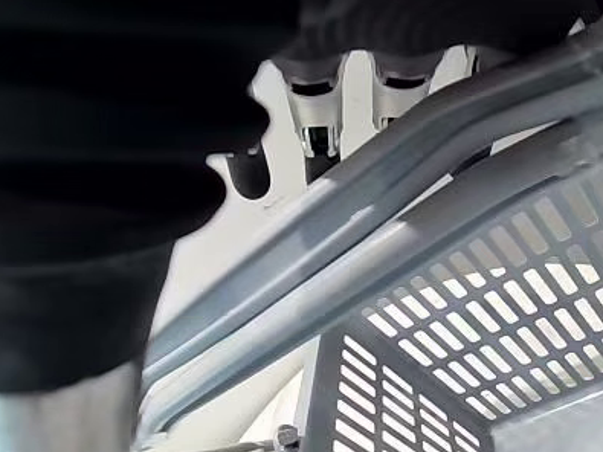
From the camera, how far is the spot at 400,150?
Somewhere near 9.3cm.
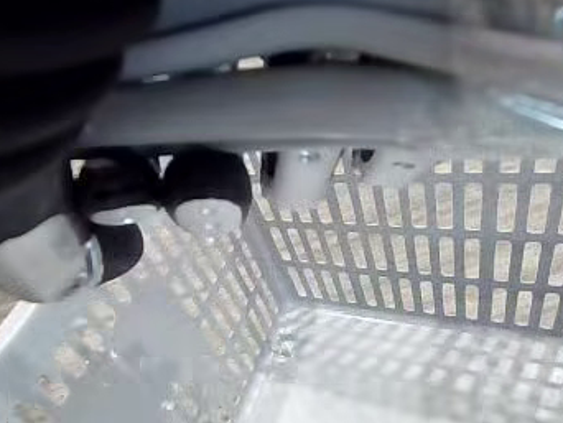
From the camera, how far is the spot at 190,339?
Somewhere near 28.2cm.
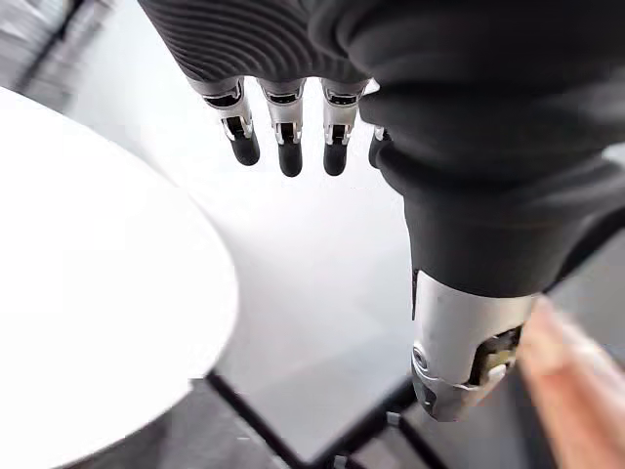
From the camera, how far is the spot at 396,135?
Somewhere near 6.3cm.
